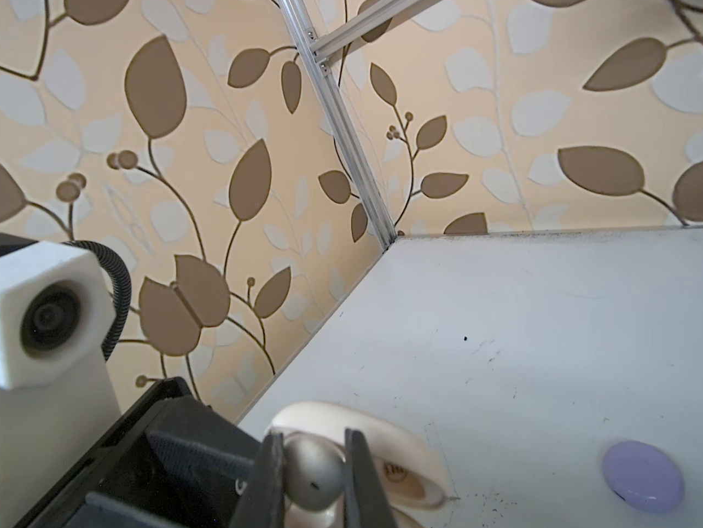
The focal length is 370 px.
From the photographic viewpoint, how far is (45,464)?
115 millimetres

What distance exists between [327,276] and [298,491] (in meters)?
0.72

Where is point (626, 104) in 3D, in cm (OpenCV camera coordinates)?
(36.2, -20.0, 52.5)

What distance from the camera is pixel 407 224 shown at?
0.88 metres

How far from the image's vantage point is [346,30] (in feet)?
2.18

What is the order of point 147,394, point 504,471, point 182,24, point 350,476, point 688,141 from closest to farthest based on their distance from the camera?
point 350,476 → point 147,394 → point 504,471 → point 688,141 → point 182,24

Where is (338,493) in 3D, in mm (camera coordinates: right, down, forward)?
(-4, 52, 92)

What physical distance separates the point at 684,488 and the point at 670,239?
0.33 meters

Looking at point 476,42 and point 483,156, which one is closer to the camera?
point 476,42

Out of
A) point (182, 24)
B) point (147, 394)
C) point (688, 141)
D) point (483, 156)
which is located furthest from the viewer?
point (483, 156)

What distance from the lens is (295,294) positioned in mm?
750

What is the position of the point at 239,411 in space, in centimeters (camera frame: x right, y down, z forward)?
(-20.6, 25.0, 66.6)

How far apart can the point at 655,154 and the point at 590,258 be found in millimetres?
152

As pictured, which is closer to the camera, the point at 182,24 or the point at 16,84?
the point at 16,84

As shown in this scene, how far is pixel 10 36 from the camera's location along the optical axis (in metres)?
0.41

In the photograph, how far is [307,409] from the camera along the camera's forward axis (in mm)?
107

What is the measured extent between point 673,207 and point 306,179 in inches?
22.97

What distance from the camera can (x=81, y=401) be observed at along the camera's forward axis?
0.12m

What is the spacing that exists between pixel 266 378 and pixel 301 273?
205mm

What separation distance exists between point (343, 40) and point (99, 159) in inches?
18.54

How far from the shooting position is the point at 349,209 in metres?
0.85

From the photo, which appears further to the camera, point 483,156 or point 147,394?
point 483,156

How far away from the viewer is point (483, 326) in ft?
1.79
